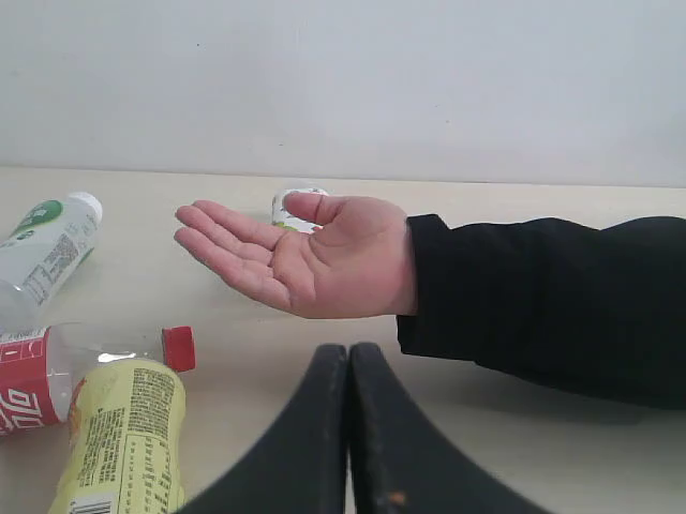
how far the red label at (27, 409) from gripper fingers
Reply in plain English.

The distance from the fingertips to the red label at (27, 409) is 25.7 cm.

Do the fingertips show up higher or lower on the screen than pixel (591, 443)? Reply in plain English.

The fingertips are higher in the picture.

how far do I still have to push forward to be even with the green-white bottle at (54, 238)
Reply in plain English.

To be level with the green-white bottle at (54, 238), the gripper must still advance 31.2 cm.

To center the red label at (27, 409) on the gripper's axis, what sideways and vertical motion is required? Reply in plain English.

Aligning the claw with the red label at (27, 409) in the gripper's own frame takes 17.4 cm to the left and 12.0 cm down.

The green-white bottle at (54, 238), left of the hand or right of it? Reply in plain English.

To line up with the green-white bottle at (54, 238), the gripper must shift left.

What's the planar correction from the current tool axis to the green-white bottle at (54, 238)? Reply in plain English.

The in-plane displacement from the gripper axis to the green-white bottle at (54, 238) amounts to 23.4 cm to the left and 8.0 cm down.

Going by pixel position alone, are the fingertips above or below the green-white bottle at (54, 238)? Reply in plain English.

In the 2D image, the fingertips are below the green-white bottle at (54, 238).

